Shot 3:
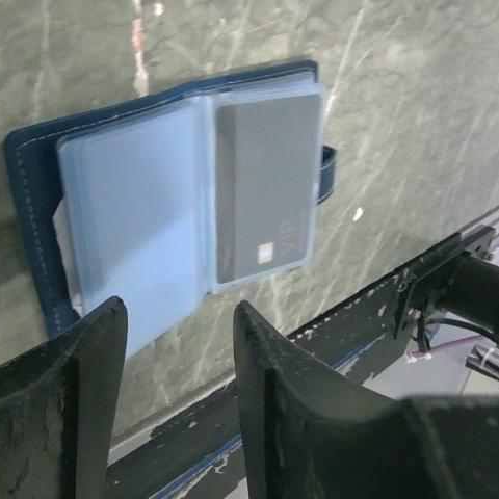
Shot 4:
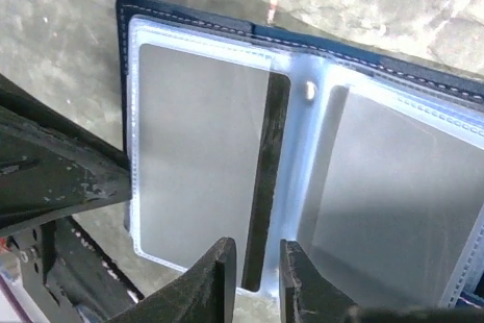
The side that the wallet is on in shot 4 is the right.
